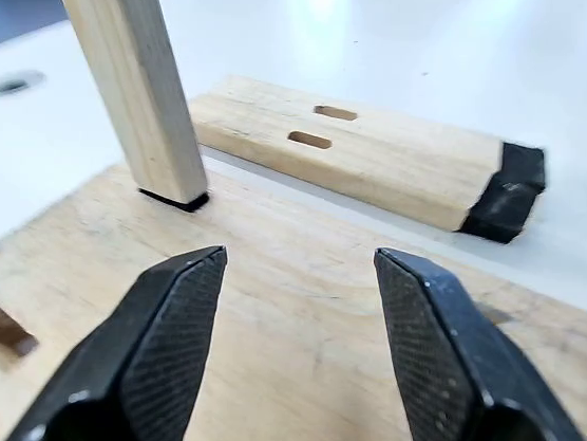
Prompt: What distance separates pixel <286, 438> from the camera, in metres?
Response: 0.101 metres.

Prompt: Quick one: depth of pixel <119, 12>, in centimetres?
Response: 13.2 centimetres.

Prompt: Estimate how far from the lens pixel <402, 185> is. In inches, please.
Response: 6.8 inches.

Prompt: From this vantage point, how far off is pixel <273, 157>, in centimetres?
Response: 21.1 centimetres.

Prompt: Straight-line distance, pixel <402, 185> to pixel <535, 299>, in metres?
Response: 0.081 metres.

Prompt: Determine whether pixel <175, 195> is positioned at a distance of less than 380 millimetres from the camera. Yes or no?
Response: Yes.

